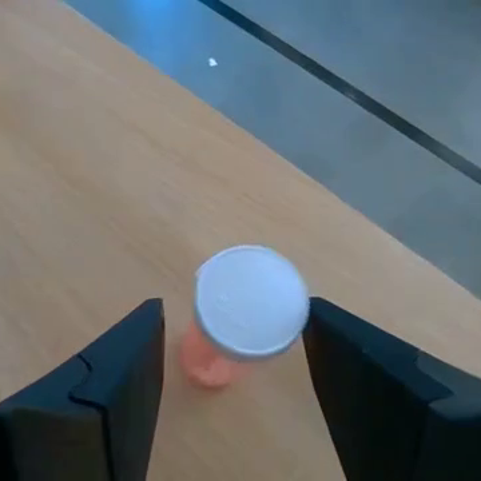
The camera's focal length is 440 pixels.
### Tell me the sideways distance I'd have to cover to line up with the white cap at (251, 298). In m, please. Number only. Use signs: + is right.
0.001

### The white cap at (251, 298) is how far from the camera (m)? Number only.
0.096

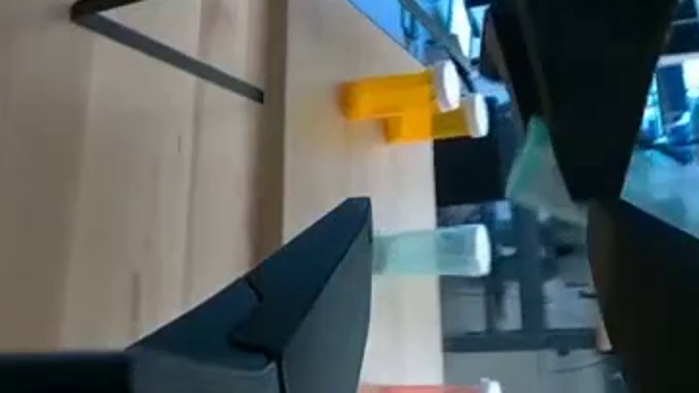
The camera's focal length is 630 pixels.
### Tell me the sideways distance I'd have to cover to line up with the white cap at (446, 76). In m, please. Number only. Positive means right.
-0.003

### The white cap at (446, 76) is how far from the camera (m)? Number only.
0.327

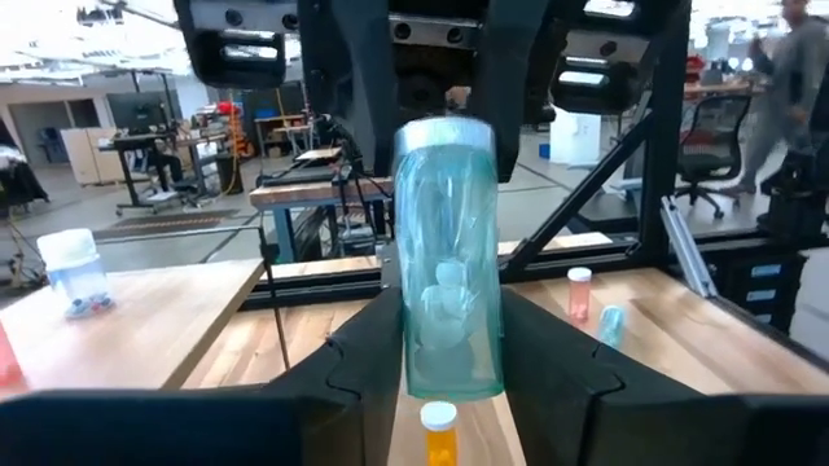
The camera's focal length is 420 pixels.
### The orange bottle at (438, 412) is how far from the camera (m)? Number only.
0.310

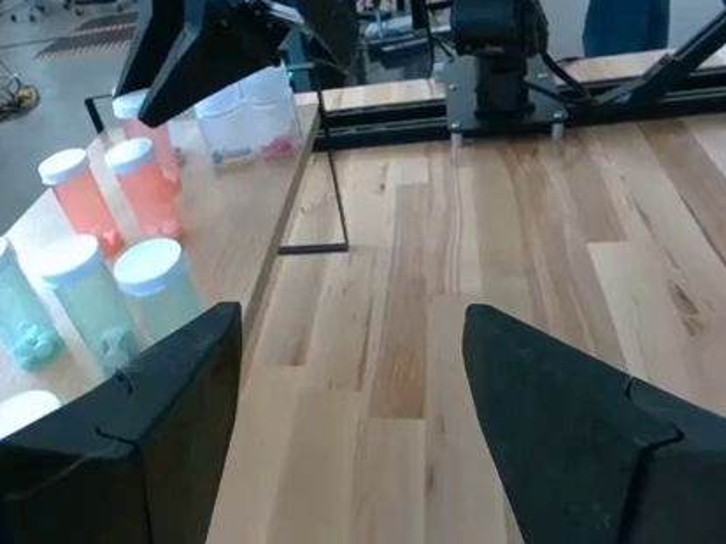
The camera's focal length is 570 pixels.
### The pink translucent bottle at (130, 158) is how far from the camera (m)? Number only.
0.304

